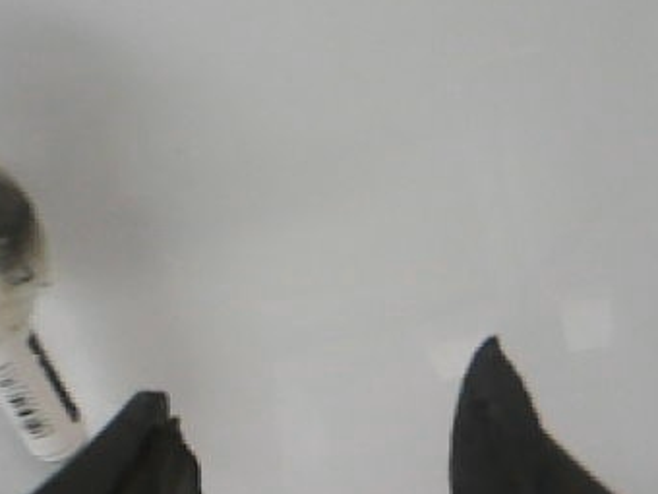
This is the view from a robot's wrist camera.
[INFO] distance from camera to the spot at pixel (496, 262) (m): 0.27
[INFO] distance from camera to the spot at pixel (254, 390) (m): 0.27
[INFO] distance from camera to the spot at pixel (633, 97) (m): 0.25
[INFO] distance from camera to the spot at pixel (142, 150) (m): 0.23
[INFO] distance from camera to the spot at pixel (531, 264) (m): 0.27
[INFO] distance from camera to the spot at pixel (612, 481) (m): 0.32
